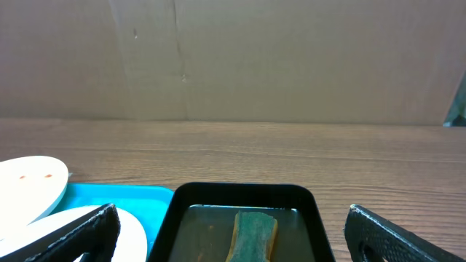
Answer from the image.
Question: Is the sponge on the left or right of the gripper as seen in the photo?
Answer: That's right.

Question: Is the tray near 144,200 on the left or right of the gripper as seen in the photo?
Answer: That's left.

Question: would 20 centimeters of forward travel leave the gripper short of the sponge
(yes/no)
Answer: No

